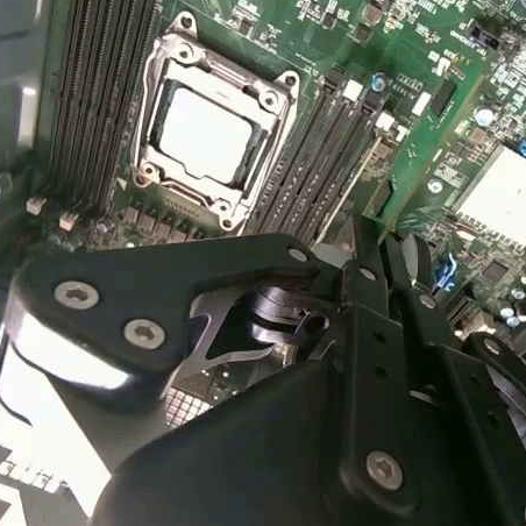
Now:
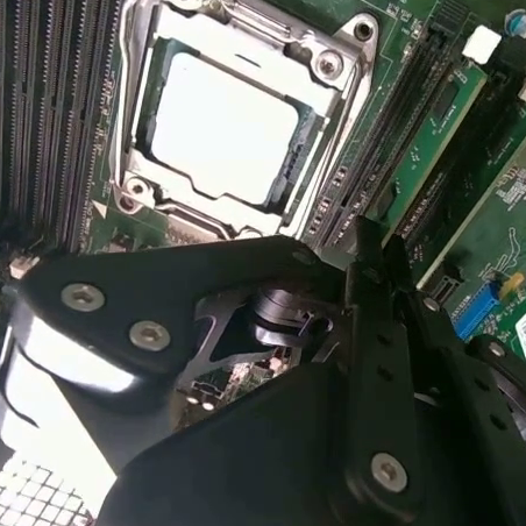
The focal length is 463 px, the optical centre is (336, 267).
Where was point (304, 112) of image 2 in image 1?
[255, 127]
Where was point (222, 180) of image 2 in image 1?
[204, 167]
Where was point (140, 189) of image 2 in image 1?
[150, 170]
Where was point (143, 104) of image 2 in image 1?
[156, 116]
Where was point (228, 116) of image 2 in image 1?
[209, 127]
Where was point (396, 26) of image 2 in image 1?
[310, 78]
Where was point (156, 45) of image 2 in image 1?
[165, 82]
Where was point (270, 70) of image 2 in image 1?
[235, 101]
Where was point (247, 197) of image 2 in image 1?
[220, 178]
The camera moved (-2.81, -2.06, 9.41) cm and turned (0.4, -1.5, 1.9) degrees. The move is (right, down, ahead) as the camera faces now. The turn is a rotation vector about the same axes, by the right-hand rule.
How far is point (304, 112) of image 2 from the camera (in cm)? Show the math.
Same point in image 1: (255, 127)
Lens distortion: small
With the camera's turn undone = (255, 127) rotated by (-0.4, 1.5, -1.9) degrees = (263, 134)
Parallax in x = 263 - 304 = -41 px
Pixels from centre = 263 - 336 = -73 px
Depth = (focal length × move right - pixels from centre × move ahead) / parallax = (463 × (-2.81) - (-73) × 9.41) / (-41) = (-1301.03 - (-686.93)) / (-41) = -614.1 / (-41) = 15.0 cm
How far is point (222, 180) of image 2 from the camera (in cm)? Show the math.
Same point in image 1: (204, 167)
Lens distortion: small
With the camera's turn undone = (204, 167) rotated by (-0.4, 1.5, -1.9) degrees = (214, 175)
Parallax in x = 214 - 222 = -8 px, too small to triangulate
Depth ≈ 16.3 cm
